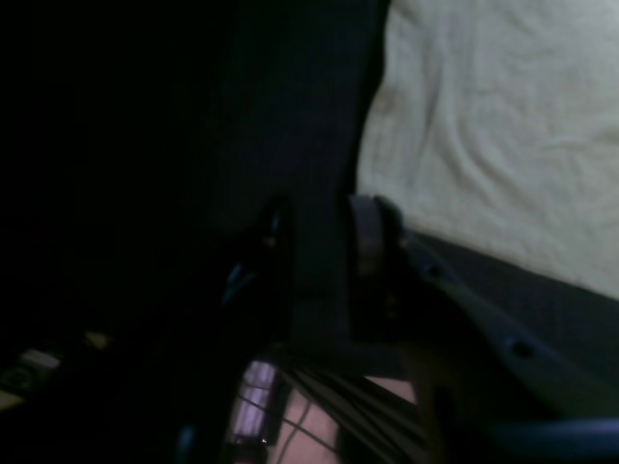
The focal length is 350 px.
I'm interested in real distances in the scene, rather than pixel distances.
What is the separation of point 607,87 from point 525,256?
6.93 inches

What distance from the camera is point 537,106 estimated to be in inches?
8.74

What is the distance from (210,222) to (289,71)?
2.91 inches

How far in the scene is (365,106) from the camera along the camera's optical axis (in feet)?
0.55

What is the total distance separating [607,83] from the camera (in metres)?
0.26

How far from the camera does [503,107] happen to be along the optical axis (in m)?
0.21

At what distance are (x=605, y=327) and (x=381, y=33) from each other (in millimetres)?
251

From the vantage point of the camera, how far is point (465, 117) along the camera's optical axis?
0.19 metres

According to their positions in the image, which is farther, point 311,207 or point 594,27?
point 594,27

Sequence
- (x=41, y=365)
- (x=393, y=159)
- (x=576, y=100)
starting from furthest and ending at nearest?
(x=576, y=100), (x=393, y=159), (x=41, y=365)

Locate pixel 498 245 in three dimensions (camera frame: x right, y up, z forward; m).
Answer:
(0.110, -0.008, 0.197)

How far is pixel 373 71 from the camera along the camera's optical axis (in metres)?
0.17

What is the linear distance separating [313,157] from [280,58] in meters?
0.04

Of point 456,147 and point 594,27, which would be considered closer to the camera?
point 456,147

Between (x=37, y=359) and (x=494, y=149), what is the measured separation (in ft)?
0.76

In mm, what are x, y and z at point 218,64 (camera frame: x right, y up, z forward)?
(-36, 67, 142)

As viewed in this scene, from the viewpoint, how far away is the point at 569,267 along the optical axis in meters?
0.22

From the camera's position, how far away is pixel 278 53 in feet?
0.50

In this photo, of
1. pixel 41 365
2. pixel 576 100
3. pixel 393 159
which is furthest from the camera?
pixel 576 100

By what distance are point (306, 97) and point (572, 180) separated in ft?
0.66

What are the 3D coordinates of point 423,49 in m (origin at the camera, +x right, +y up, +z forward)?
(0.061, 0.098, 0.185)

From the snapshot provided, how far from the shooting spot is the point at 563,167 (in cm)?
22.9

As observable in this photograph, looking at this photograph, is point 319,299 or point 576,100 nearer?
point 319,299
